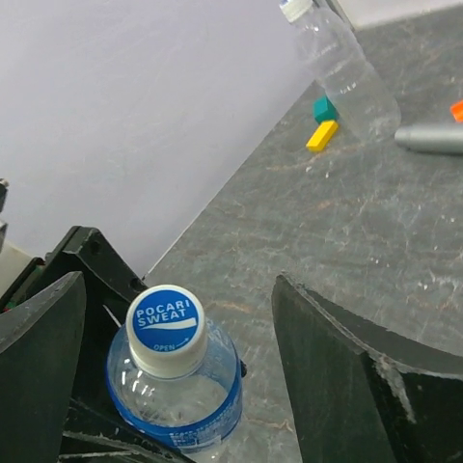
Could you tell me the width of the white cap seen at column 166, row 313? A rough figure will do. Approximately 3 cm
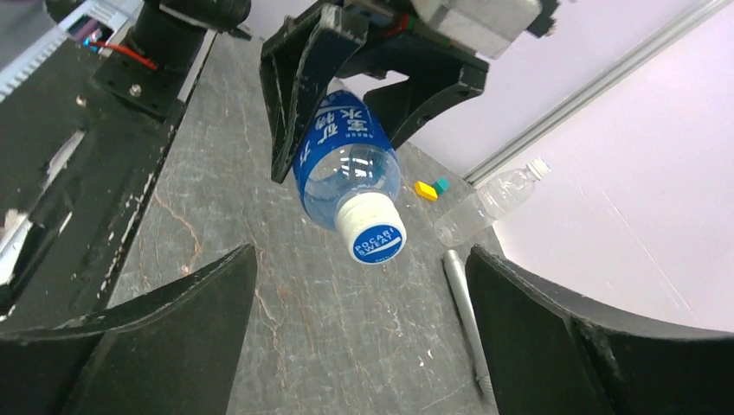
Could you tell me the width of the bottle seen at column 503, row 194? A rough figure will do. Approximately 6 cm
